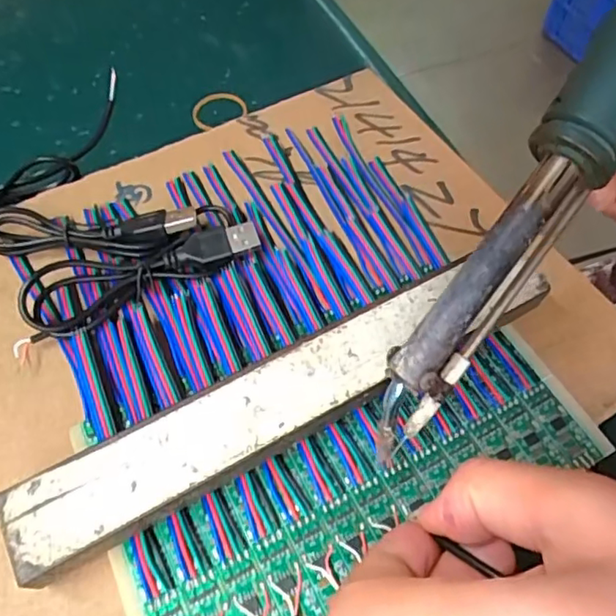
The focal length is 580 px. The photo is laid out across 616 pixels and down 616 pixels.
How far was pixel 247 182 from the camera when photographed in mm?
264

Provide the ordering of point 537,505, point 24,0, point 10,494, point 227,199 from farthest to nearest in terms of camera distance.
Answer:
point 24,0, point 227,199, point 10,494, point 537,505

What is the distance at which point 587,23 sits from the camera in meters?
1.47

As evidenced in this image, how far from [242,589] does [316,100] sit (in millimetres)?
231

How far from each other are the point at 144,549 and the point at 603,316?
0.19m

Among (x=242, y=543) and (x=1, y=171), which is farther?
(x=1, y=171)

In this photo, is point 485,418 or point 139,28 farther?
point 139,28

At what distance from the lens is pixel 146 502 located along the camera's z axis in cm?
17.5

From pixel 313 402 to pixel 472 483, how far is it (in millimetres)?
55

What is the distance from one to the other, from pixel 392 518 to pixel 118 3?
39.3cm

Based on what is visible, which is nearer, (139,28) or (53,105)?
(53,105)

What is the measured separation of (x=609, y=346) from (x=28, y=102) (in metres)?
0.34

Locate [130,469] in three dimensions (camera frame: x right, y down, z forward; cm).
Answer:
(-5.4, 4.9, 18.0)

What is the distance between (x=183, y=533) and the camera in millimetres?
189

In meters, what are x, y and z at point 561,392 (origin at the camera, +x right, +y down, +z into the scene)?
(0.094, 0.031, 0.213)

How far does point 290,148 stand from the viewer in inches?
11.05

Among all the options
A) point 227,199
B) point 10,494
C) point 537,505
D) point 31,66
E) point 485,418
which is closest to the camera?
point 537,505

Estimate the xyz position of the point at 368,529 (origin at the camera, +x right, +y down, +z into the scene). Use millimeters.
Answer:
(19, 72, 190)

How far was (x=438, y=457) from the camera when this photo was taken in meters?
0.20

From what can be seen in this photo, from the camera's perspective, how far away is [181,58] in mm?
377

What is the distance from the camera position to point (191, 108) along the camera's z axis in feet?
1.15

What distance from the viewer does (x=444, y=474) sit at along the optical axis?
0.20 meters

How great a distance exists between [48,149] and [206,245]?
0.16 meters
